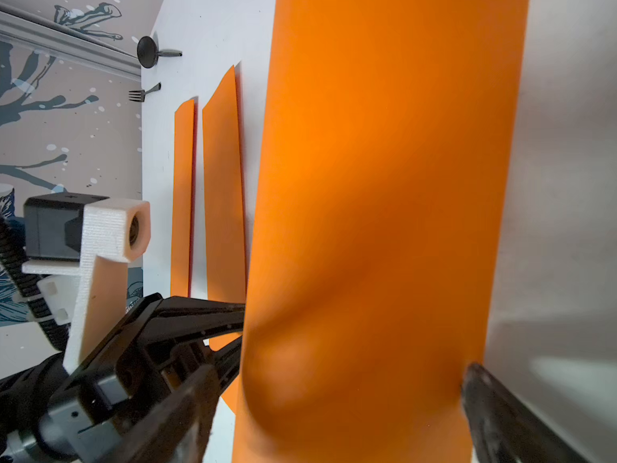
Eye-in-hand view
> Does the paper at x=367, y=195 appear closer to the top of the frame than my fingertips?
Yes.
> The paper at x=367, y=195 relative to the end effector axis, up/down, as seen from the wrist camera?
Up 2.3 inches.
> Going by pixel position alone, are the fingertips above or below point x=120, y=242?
Below.
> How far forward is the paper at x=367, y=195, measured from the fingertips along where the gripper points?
0.5 inches.
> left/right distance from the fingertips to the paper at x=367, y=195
Right 0.3 inches.
